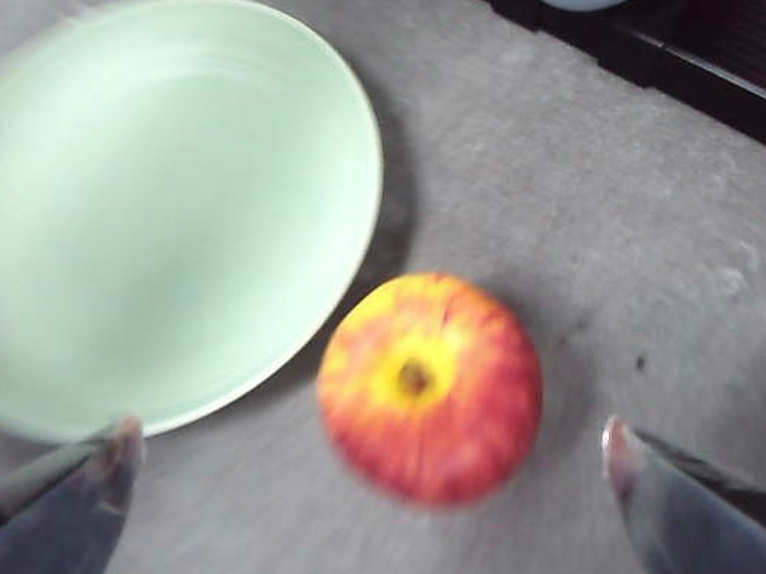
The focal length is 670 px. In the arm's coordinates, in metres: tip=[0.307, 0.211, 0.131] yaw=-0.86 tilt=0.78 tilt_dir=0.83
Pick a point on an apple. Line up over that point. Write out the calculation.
Apple: at (428, 387)
Spot straight below the gripper: (401, 482)
Error right in the image ≈ 0.009 m
Error up in the image ≈ 0.027 m
Image right, in the arm's axes = (cos(yaw), sin(yaw)) = (cos(-0.86), sin(-0.86)) = (0.652, -0.758)
Image up, in the arm's axes = (-sin(yaw), cos(yaw)) = (0.758, 0.652)
Move = error right × image right + error up × image up = 0.009 × (0.652, -0.758) + 0.027 × (0.758, 0.652) = (0.026, 0.011) m
Target = tip + move = (0.307, 0.211) + (0.026, 0.011) = (0.333, 0.222) m
Length of the move = √(0.026² + 0.011²) = 0.028 m
Lined up already (within 0.02 m)? 0.028 ≥ 0.02, so no
